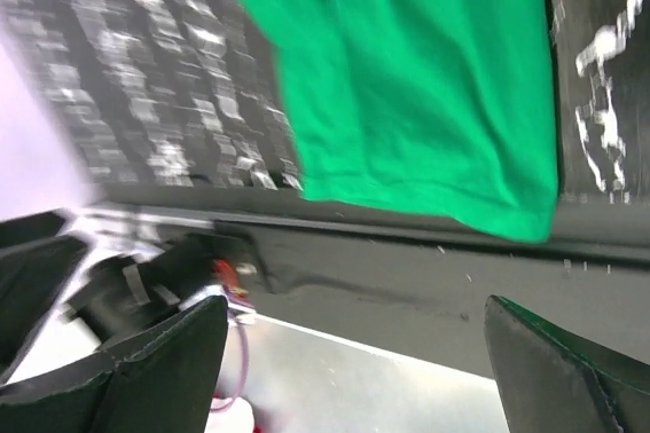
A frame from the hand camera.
<question>Tell me whether the jaws would still fall short of the green cloth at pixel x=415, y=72 once pushed 200 millimetres along their axis. Return a boolean.</question>
<answer>False</answer>
<question>how far is the green cloth off the gripper centerline, left or right? Report lengths in mm. Roughly is fine.</question>
<answer>Right 33 millimetres</answer>
